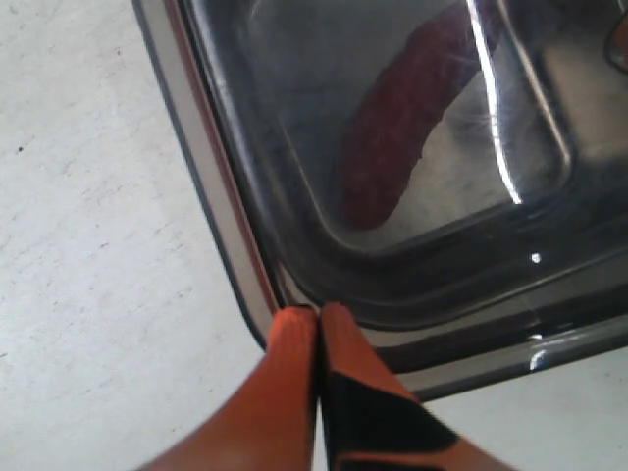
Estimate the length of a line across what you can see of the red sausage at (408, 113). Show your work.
Physical span ≈ 2.8 cm
Edges: (370, 90), (433, 128)
Span in the image = √((433 − 370)² + (128 − 90)²) = 74 px
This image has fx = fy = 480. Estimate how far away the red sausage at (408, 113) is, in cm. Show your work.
Depth = focal length × physical span / span in the image = 480 × 2.8 / 74 = 18.2 cm
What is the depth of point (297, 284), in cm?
19.1
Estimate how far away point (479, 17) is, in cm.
18.8
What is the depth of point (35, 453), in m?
0.191
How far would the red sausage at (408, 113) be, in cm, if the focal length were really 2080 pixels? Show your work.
Depth = focal length × physical span / span in the image = 2080 × 2.8 / 74 = 78.7 cm
